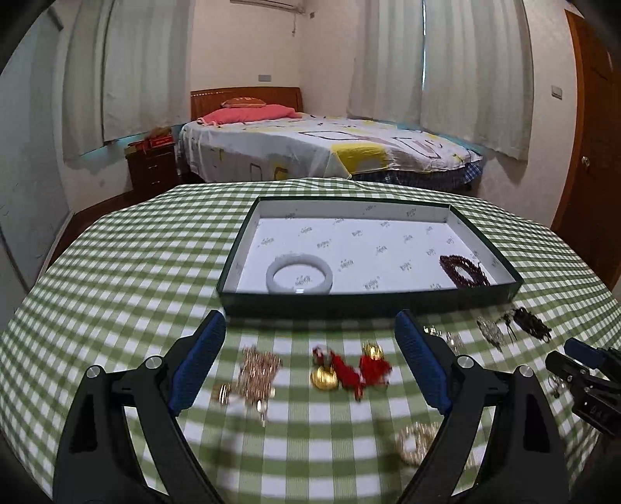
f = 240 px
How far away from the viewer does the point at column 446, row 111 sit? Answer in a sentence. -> The distance from the camera to the point at column 446, row 111 is 1.33 meters.
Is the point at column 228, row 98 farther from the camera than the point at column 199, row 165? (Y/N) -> Y.
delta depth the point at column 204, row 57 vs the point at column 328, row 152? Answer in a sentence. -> Taking the point at column 328, row 152 as the reference, the point at column 204, row 57 is farther away by 1.08 meters.
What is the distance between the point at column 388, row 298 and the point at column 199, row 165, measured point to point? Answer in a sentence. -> The Euclidean distance from the point at column 388, row 298 to the point at column 199, row 165 measures 1.76 meters.
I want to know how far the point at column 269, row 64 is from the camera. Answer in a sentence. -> The point at column 269, row 64 has a depth from the camera of 2.15 meters.
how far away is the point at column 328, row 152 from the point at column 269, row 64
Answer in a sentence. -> In the real scene, the point at column 269, row 64 and the point at column 328, row 152 are separated by 2.52 meters, point to point.
